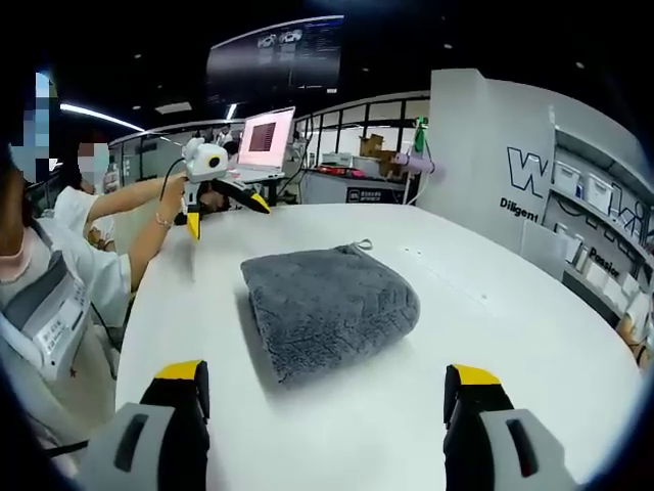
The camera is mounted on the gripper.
more distant of the surface at <446, 154> / the surface at <170, 298> - the surface at <446, 154>
distance from camera to the surface at <286, 248> - 465 mm
the surface at <406, 294> / the surface at <221, 386> distance - 220 mm
closer: the surface at <364, 442> or the surface at <270, 148> - the surface at <364, 442>
extra camera distance the surface at <406, 294> compared to the surface at <221, 386> - 58 mm
